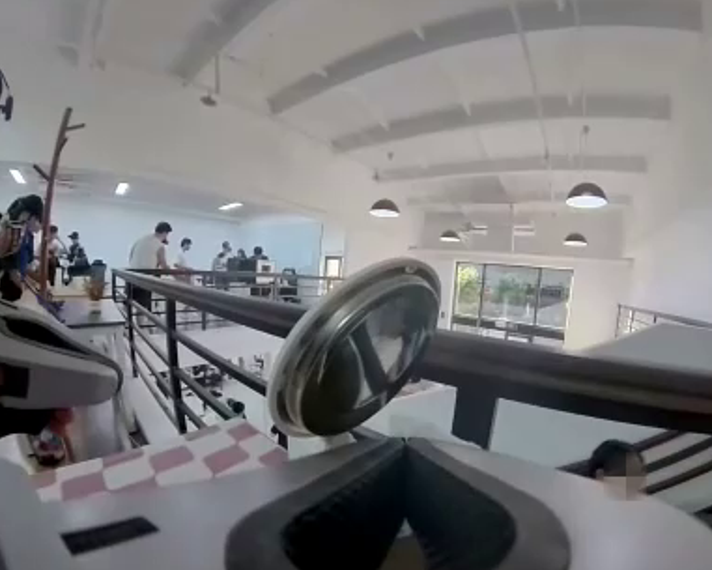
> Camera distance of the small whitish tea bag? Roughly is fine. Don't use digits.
No small whitish tea bag in this image
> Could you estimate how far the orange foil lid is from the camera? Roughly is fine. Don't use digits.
No orange foil lid in view
